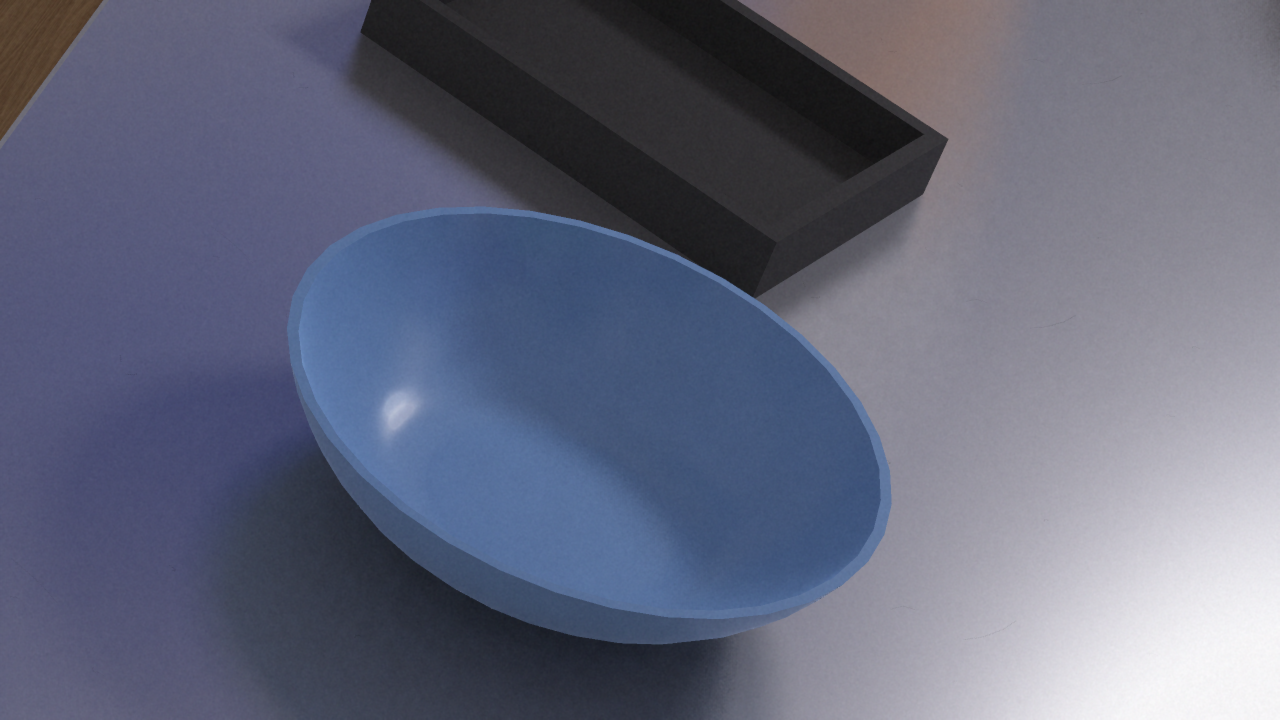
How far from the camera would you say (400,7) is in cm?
110.8

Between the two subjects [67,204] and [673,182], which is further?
[673,182]

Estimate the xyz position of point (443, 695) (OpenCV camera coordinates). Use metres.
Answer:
(-0.047, 0.081, 0.891)

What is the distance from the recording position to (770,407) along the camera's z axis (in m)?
0.989

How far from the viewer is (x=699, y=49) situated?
3.854 feet

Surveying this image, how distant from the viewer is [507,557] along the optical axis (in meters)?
0.935

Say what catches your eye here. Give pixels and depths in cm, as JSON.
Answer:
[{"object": "bowl", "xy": [584, 425], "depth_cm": 99.0}]

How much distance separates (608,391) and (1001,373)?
0.483 feet

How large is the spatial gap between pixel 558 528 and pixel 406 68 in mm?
214

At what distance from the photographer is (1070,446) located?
1.070 m

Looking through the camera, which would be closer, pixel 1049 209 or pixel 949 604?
pixel 949 604

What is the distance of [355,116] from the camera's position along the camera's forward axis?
1.082m

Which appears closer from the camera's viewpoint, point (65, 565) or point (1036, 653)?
point (65, 565)

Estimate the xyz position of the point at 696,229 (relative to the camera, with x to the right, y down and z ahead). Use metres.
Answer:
(0.016, -0.038, 1.076)

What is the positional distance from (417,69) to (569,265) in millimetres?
138

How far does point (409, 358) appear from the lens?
973 mm

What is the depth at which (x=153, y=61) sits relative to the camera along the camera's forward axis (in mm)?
1069

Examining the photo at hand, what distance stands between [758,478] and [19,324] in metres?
0.197
